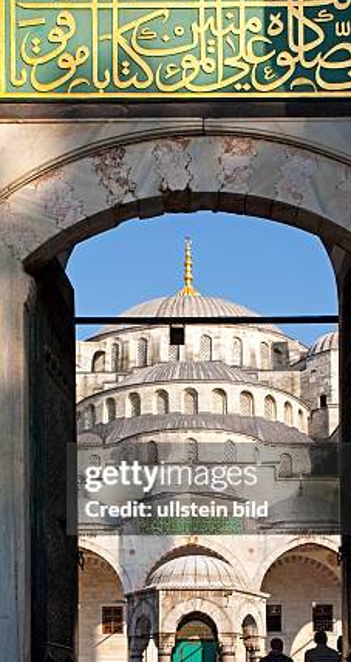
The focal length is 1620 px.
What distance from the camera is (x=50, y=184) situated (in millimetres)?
7808

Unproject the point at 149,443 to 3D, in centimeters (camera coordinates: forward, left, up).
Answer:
(5643, 91, -390)

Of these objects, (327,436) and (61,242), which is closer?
(61,242)

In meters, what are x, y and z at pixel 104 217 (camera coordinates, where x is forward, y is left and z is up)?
(7.89, 0.35, 0.55)

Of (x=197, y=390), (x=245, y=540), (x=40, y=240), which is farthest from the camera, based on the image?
(x=197, y=390)

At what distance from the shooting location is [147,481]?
185 feet

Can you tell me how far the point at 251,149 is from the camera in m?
7.83

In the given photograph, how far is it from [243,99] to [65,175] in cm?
93

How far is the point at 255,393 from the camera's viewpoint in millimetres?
63768

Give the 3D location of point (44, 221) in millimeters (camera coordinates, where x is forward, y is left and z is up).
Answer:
(7785, 630, 523)

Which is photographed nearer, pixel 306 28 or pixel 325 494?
pixel 306 28

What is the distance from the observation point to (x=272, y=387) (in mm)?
66753

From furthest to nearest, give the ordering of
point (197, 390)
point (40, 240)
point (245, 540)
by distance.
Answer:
point (197, 390), point (245, 540), point (40, 240)

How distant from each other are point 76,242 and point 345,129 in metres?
1.44

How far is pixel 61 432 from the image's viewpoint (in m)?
8.94

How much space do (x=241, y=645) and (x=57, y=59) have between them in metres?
35.1

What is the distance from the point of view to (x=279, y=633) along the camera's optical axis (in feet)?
178

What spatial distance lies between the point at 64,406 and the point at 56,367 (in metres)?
0.42

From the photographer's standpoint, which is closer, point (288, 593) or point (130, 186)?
point (130, 186)

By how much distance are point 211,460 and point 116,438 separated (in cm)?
427

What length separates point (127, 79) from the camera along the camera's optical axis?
7.87 m

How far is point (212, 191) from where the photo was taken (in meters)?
7.87

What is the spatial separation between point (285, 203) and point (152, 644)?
1364 inches
